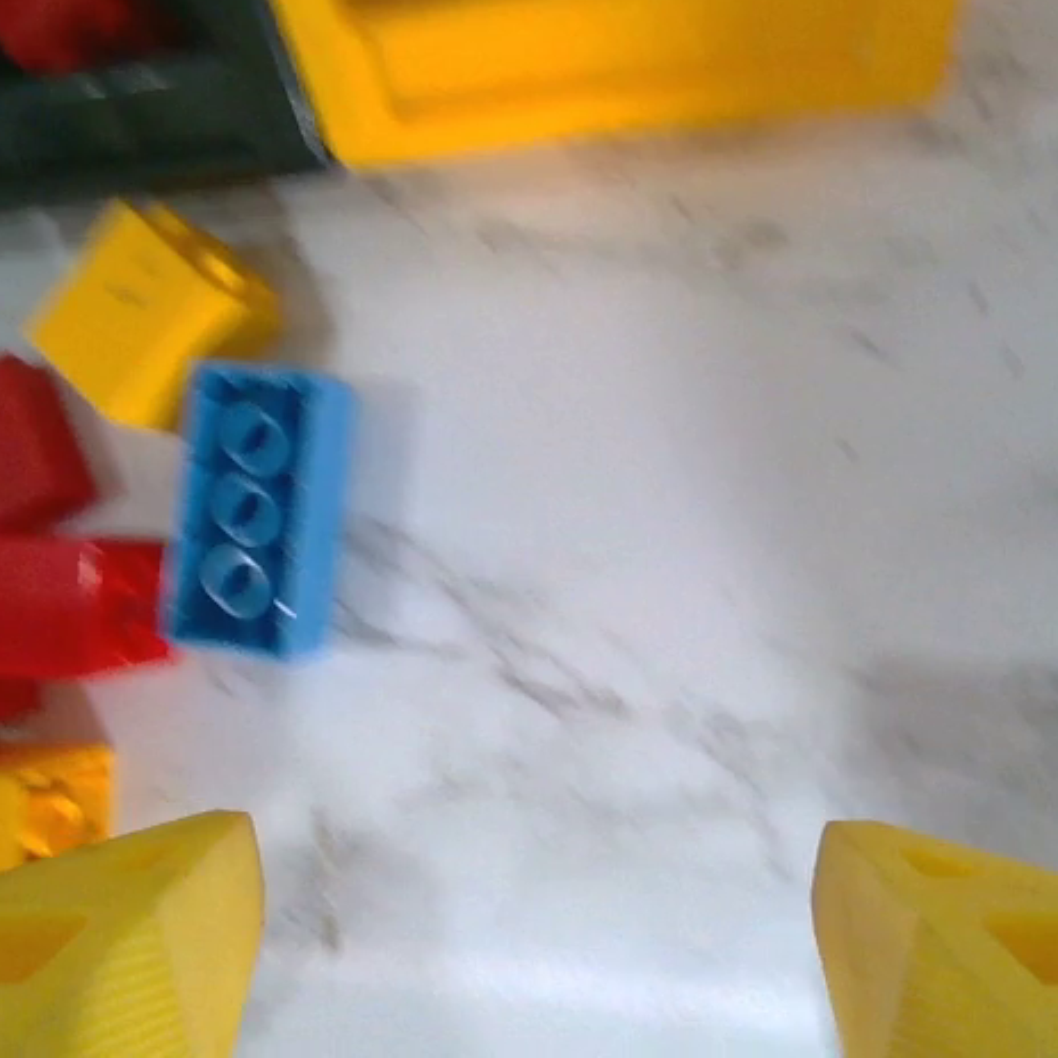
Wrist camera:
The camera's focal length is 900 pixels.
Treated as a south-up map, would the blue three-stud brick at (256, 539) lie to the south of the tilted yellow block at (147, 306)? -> no
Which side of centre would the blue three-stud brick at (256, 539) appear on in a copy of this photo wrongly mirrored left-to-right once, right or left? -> right
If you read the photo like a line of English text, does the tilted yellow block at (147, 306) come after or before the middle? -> before
